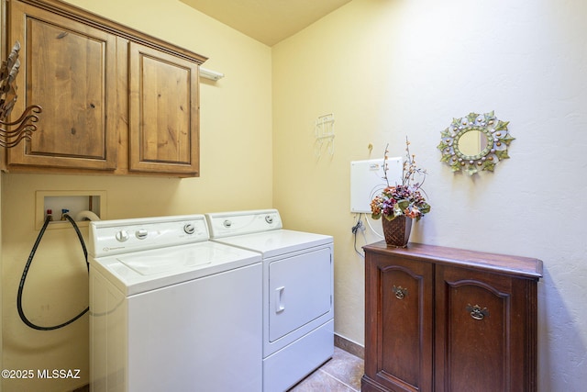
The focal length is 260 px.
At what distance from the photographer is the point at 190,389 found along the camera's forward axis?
118 cm

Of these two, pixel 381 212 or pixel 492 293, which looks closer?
pixel 492 293

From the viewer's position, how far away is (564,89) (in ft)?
4.19

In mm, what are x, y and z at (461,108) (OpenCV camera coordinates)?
(1009, -522, 1576)

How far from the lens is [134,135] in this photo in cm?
153

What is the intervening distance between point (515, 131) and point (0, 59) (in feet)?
8.07

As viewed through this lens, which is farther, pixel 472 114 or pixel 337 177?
pixel 337 177

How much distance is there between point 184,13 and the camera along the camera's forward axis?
2.08 meters

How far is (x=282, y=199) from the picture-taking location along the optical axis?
2.67 meters

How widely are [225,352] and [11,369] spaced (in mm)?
1220

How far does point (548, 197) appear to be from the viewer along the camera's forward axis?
52.1 inches

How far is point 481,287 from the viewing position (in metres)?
1.23

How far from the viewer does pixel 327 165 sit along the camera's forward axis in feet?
7.40

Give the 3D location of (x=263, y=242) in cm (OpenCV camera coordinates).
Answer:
(-20, 32, 178)

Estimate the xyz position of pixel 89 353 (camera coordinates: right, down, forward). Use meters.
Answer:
(-1.26, 0.98, 1.62)

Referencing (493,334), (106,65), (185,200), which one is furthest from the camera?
(185,200)

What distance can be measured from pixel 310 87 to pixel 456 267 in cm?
184

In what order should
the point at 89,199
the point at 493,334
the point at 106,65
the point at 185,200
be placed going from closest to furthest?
the point at 493,334 < the point at 106,65 < the point at 89,199 < the point at 185,200

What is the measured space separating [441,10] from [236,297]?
2.11 metres

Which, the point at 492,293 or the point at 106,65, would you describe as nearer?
the point at 492,293

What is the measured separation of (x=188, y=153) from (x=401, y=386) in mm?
1886

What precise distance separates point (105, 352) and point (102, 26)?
1670mm

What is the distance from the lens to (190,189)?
6.99 feet
